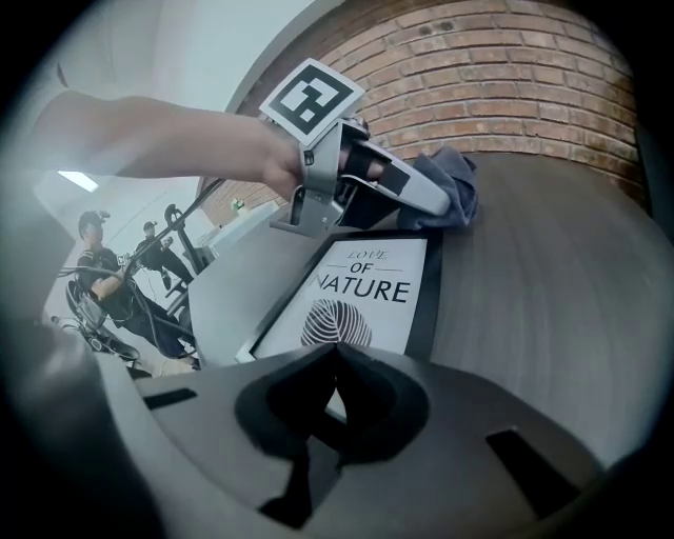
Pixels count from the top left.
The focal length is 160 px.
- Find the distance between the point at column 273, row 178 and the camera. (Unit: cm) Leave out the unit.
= 13.8
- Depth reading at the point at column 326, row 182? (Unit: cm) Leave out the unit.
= 11.7
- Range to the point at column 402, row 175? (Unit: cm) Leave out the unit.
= 11.5
